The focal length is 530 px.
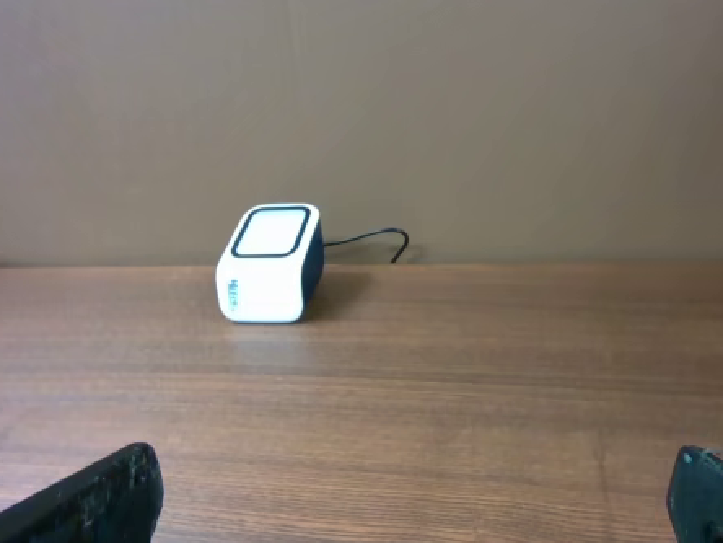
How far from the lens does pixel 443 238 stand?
627 mm

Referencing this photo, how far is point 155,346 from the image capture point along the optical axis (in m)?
0.527

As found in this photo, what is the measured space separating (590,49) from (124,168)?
56.0 centimetres

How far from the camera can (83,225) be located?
2.424ft

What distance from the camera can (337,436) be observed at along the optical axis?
378 millimetres

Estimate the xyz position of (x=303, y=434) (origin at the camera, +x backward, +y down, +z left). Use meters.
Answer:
(-0.383, 0.117, 0.040)

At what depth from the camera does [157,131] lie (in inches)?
25.89

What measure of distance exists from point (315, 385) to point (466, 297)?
192mm

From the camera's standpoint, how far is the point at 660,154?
529 mm

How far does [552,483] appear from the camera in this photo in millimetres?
312

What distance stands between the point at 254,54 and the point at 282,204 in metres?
0.165

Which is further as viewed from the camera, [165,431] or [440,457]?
[165,431]

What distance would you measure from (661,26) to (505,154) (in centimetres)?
19.1

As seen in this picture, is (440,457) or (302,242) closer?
(440,457)

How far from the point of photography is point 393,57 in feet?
1.828

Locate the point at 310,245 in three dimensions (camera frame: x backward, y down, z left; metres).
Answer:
(-0.542, -0.026, 0.050)

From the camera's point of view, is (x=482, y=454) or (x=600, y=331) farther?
(x=600, y=331)

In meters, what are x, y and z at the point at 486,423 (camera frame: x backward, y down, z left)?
(-0.368, 0.108, -0.089)

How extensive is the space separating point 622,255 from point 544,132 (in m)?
0.170

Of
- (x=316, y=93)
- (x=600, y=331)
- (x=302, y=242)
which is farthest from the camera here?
(x=316, y=93)

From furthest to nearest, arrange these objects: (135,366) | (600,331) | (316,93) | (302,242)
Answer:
1. (316,93)
2. (302,242)
3. (135,366)
4. (600,331)

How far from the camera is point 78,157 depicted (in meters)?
0.697

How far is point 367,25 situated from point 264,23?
0.112 meters
